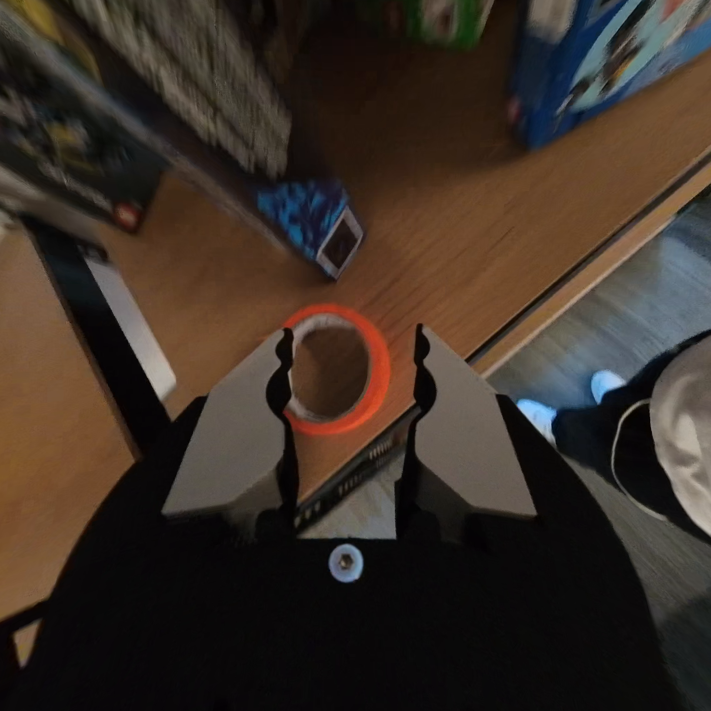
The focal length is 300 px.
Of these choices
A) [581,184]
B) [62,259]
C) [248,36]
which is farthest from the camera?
[62,259]

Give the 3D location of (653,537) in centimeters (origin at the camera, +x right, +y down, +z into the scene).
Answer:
(103.5, 63.3, 103.7)

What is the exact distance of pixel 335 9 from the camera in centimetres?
29.7

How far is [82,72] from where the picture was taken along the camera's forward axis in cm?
8.7

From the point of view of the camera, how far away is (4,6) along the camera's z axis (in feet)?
0.241

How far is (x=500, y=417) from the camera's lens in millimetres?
83

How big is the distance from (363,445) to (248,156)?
0.191 m

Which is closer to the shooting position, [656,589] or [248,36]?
[248,36]

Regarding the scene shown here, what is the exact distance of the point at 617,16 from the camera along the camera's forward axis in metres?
0.141

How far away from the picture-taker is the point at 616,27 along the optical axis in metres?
0.146

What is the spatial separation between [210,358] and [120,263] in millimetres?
188

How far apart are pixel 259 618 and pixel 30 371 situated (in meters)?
0.522

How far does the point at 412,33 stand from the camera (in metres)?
0.258

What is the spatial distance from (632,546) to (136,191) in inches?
65.08

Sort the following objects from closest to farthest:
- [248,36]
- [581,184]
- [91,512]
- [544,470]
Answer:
1. [544,470]
2. [248,36]
3. [581,184]
4. [91,512]

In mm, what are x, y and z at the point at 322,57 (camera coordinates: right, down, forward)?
(-33, -296, 296)

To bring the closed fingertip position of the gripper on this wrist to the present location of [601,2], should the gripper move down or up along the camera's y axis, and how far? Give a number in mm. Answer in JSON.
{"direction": "up", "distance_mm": 142}

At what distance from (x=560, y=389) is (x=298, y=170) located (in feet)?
4.466

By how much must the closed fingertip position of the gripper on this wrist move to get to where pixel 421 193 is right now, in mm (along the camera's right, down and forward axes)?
(54, -116, 89)

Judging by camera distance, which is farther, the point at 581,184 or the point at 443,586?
the point at 581,184

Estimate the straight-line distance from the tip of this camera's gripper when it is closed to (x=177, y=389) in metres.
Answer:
0.231

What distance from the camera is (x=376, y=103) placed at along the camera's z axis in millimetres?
268

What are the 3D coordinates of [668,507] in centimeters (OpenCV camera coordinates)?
(45.4, 22.0, 43.3)

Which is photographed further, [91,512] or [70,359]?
[70,359]

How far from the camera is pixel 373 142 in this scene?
0.263m

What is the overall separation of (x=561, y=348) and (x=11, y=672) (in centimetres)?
154.0

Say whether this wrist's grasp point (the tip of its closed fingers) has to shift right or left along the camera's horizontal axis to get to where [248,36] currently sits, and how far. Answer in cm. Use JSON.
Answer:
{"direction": "left", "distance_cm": 3.9}
